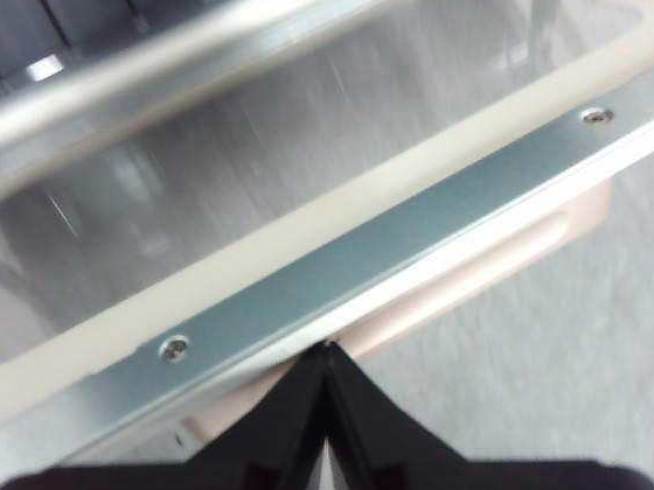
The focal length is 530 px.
What's the straight distance from the point at 137,219 over to the point at 271,413 in cm? Answer in a sentence. The Euclidean distance from the point at 137,219 to the point at 271,413 measures 14.2 centimetres.
Quick one: depth of the point at 425,399 in cm? Answer in a sentence. By my estimate, the point at 425,399 is 28.1 centimetres from the camera.
what depth is the point at 370,393 at
In cm, please. Answer in a sentence. In camera coordinates, the point at 370,393 has a depth of 10.0 centimetres.
What depth would a depth sensor at the camera report for the point at 137,219 in cm? Answer in a sentence. The scene depth at the point at 137,219 is 21.2 centimetres.
Is the distance from the camera to the point at 613,151 greater than the distance to the point at 653,259? (yes/no) No.
What's the as-the-crow-flies distance from the point at 613,151 to the point at 653,259 in cm? Answer in a sentence. Taking depth into account, the point at 613,151 and the point at 653,259 are 20.3 centimetres apart.
Tell me the distance between the point at 425,399 and the point at 68,379. In cm, please. Answer in a sentence. As the crow flies, the point at 425,399 to the point at 68,379 is 19.4 centimetres.
